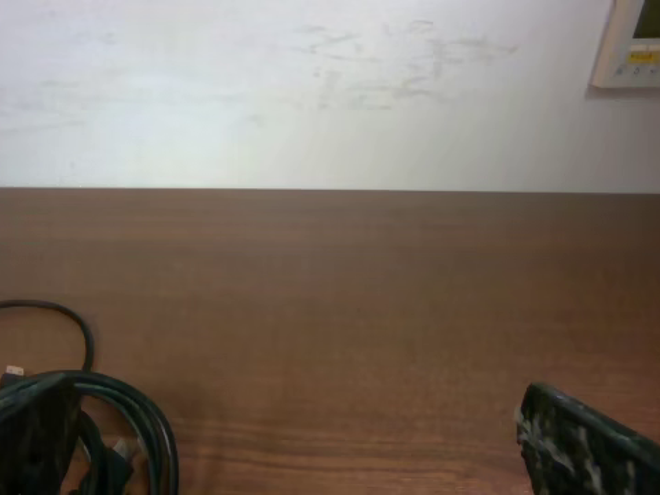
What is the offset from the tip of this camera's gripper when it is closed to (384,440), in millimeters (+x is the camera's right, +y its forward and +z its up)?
(41, 190, -88)

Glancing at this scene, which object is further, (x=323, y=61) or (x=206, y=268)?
(x=323, y=61)

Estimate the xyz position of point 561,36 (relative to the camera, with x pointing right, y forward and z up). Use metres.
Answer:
(0.269, 0.537, 0.247)

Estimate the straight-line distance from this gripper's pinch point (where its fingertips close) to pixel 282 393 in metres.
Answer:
0.231

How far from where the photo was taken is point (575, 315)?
39.9 centimetres

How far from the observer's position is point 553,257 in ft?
1.584

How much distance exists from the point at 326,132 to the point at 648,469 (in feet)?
1.835

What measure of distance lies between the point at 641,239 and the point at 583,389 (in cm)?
27.8

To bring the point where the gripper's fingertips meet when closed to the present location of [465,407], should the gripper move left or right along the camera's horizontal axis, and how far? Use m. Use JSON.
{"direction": "right", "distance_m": 0.099}

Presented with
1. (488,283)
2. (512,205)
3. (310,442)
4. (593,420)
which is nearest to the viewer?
(593,420)

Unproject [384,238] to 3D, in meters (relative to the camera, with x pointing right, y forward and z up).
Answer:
(0.060, 0.511, 0.010)

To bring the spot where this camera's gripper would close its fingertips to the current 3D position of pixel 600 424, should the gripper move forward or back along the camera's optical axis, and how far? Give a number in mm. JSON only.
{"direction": "back", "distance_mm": 19}

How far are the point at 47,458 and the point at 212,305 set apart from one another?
1.048 ft

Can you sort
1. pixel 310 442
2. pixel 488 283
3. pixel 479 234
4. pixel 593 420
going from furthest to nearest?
pixel 479 234, pixel 488 283, pixel 310 442, pixel 593 420

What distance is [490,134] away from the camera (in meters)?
0.594

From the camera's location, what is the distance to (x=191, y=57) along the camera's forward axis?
54.0 cm

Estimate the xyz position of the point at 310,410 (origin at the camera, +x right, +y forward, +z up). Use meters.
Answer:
(-0.014, 0.302, -0.110)

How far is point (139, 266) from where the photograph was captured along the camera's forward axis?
44.8 cm

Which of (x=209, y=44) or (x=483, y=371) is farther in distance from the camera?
(x=209, y=44)

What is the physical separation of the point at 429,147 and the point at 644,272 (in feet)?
0.909

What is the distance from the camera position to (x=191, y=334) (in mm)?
362

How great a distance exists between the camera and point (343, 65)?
549mm

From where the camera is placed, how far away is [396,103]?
573 mm

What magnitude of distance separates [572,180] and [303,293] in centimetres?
43.4

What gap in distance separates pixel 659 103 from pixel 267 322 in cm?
55.6

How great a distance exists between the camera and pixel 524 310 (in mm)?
405

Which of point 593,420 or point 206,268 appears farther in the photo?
point 206,268
